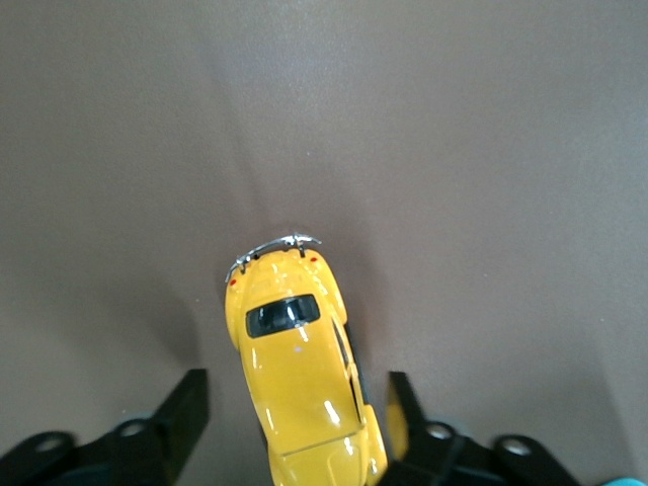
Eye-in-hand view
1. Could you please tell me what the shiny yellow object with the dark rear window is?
A toy car
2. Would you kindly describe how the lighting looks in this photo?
Rather dim, with soft shadows
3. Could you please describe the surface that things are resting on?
They are resting on a plain, smooth, greyish-brown surface.
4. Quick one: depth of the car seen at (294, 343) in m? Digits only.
0.139
